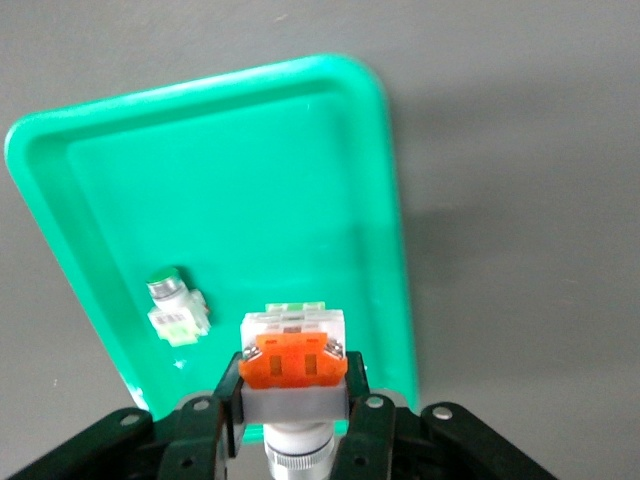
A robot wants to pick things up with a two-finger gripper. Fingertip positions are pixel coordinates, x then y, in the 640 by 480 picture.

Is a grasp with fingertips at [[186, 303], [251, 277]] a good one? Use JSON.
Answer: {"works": false, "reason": "finger_hits_object"}

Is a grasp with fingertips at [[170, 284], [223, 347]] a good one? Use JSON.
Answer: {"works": false, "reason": "finger_hits_object"}

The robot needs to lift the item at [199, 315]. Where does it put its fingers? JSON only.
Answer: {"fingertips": [[149, 306], [212, 296]]}

